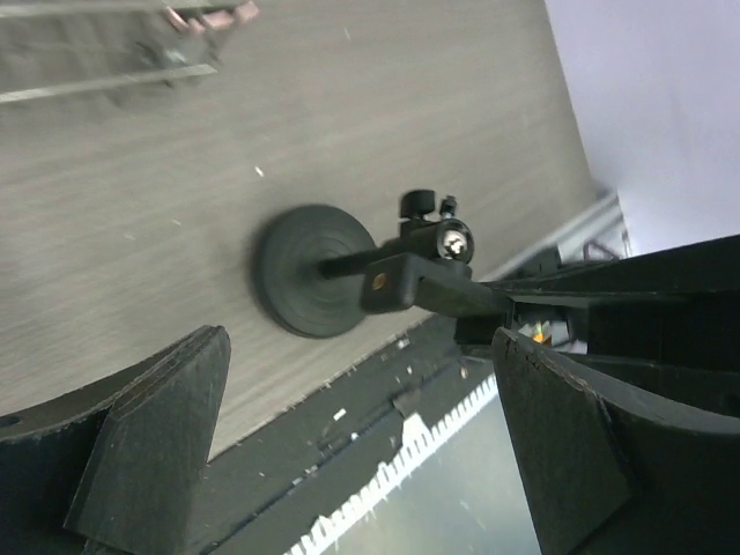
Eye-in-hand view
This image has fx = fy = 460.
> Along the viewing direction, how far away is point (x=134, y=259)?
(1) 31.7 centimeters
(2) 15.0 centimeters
(1)
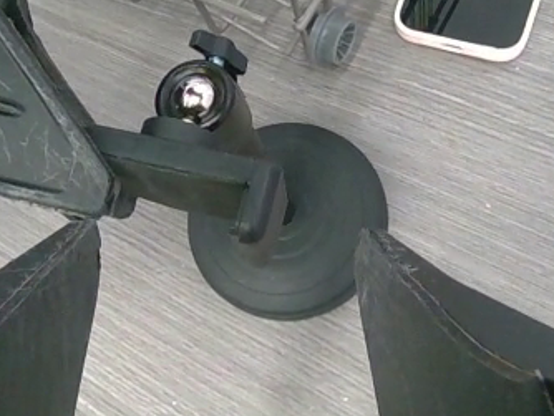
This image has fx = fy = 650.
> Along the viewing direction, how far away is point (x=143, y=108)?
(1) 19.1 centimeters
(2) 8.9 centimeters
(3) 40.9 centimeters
(3)
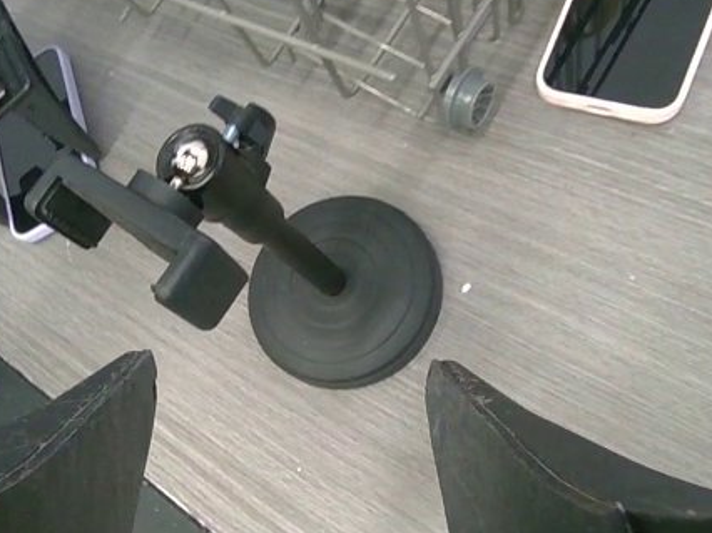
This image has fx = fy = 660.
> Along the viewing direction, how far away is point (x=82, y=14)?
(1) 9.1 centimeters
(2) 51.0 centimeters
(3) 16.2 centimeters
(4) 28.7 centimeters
(2)
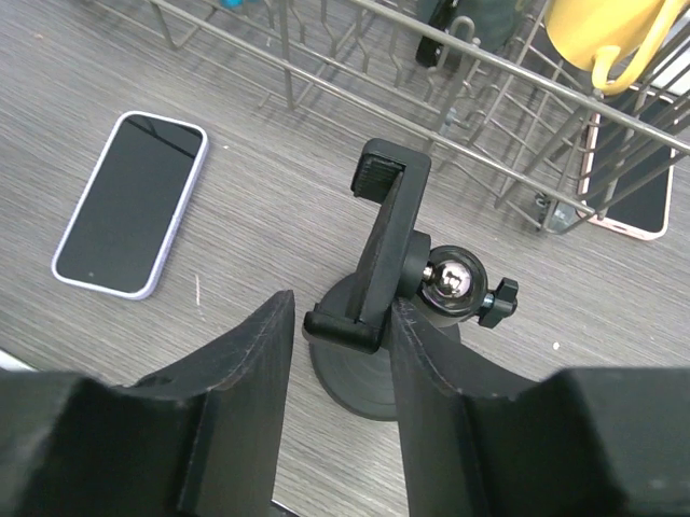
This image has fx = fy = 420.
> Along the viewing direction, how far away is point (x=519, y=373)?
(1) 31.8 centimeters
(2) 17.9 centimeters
(1)
